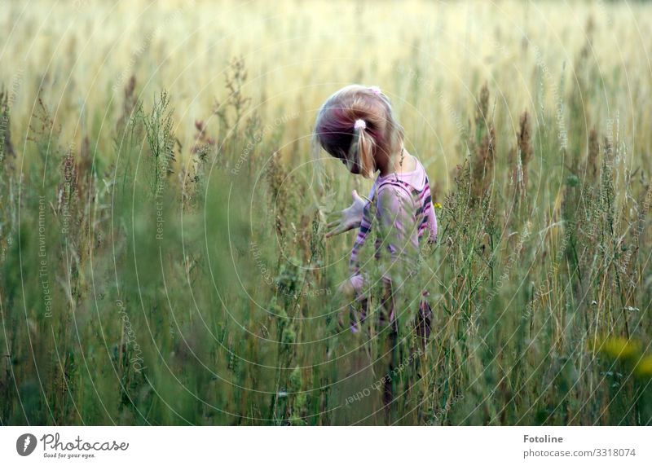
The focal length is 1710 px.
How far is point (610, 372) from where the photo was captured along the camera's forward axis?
4812 mm

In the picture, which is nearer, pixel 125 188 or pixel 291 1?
pixel 125 188

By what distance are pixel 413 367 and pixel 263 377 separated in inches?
15.9

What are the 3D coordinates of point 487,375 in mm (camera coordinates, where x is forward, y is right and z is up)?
(4730, 449, -397)

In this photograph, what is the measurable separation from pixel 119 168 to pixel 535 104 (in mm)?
1624

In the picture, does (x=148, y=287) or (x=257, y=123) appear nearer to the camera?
(x=148, y=287)

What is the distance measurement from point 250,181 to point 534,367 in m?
1.11

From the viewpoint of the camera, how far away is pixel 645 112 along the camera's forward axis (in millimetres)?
5777

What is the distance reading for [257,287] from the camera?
4777 mm

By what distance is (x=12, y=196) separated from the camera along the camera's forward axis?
4.95 metres

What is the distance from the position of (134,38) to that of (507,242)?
1.70 m

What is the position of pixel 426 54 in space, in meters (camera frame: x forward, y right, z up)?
(6.39, 0.38, 0.67)

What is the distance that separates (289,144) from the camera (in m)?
5.94

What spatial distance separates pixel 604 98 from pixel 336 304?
151cm

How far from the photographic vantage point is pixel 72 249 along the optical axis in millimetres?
4762

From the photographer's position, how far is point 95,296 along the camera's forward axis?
186 inches

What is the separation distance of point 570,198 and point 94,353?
1569mm

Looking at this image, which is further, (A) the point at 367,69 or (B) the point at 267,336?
(A) the point at 367,69

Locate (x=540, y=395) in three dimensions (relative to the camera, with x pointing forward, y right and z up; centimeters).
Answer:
(477, 60, -45)

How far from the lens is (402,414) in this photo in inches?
184

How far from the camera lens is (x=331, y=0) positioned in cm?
665
